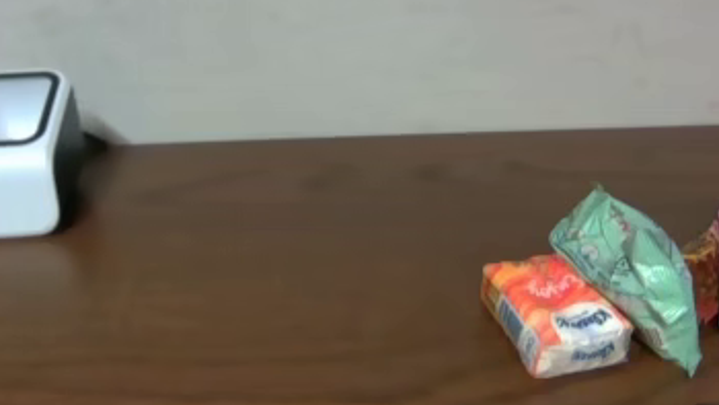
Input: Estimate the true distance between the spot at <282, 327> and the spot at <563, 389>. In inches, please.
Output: Approximately 6.1 inches
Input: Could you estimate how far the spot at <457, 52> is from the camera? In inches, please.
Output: Approximately 23.0 inches
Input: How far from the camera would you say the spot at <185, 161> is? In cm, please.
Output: Approximately 58.0 centimeters
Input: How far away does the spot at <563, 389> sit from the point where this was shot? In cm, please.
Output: Approximately 34.0 centimeters
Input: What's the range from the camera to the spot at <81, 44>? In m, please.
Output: Approximately 0.552 meters
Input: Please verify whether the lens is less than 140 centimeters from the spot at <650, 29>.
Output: Yes
